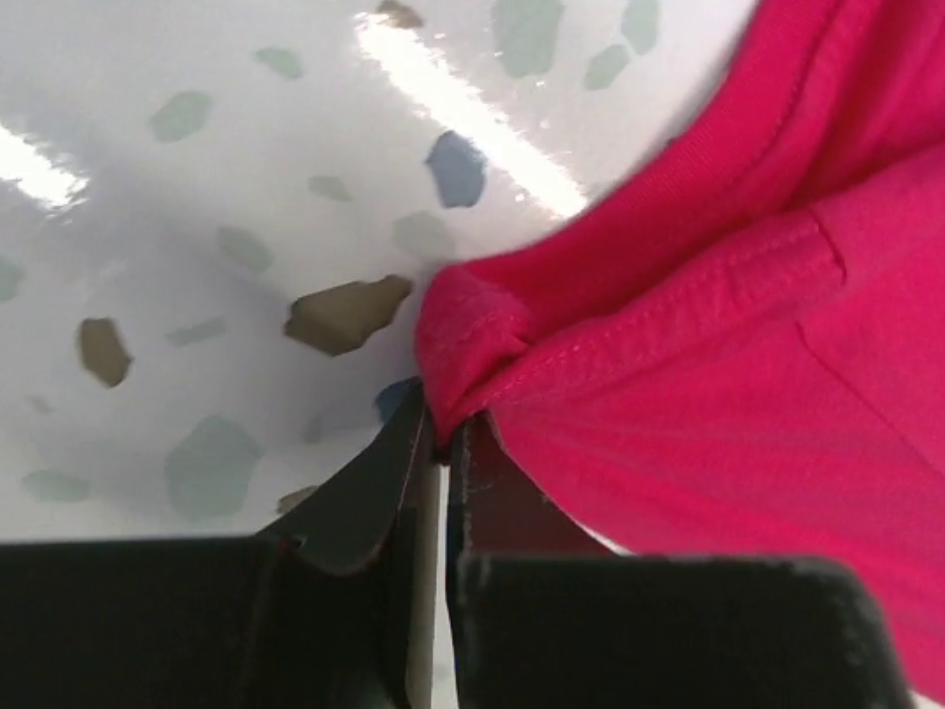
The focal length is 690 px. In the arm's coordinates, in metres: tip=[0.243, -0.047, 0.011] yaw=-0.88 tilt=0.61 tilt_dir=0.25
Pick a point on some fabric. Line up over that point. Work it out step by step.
Fabric: at (773, 352)
Going straight down, the gripper lands at: (441, 396)
Error right in the image: about 0.083 m
Error up in the image: about 0.004 m
Image right, in the arm's axes = (cos(yaw), sin(yaw)) = (cos(-0.88), sin(-0.88)) = (0.637, -0.771)
Image up, in the arm's axes = (-sin(yaw), cos(yaw)) = (0.771, 0.637)
Move = error right * image right + error up * image up = 0.083 * (0.637, -0.771) + 0.004 * (0.771, 0.637) = (0.056, -0.061) m
Target = tip + move = (0.243, -0.047) + (0.056, -0.061) = (0.299, -0.108) m
Length of the move = sqrt(0.056^2 + (-0.061)^2) = 0.083 m
Lined up already (within 0.02 m)? 0.083 >= 0.02, so no
